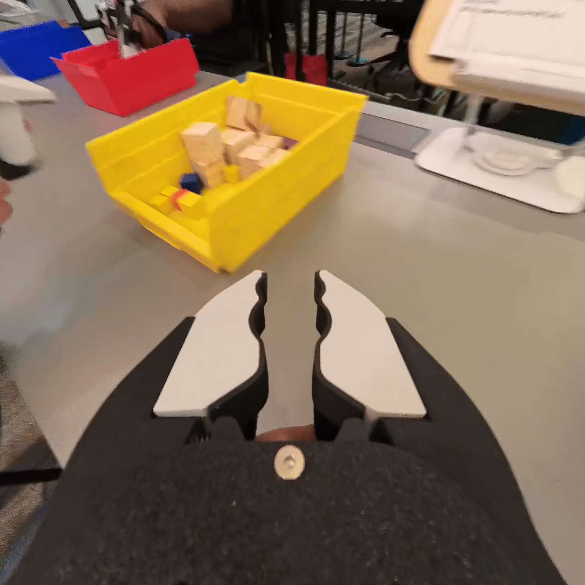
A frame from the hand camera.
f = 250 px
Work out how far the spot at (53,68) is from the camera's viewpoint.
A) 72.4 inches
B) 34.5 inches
B
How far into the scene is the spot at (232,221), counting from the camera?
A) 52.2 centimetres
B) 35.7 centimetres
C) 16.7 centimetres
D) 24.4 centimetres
D
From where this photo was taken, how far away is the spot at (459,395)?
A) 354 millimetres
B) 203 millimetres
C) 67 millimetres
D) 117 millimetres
C
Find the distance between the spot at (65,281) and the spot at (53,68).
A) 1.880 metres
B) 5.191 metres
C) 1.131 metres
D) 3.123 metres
C
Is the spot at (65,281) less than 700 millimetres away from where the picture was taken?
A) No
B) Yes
B
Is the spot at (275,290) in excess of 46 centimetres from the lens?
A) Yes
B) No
B
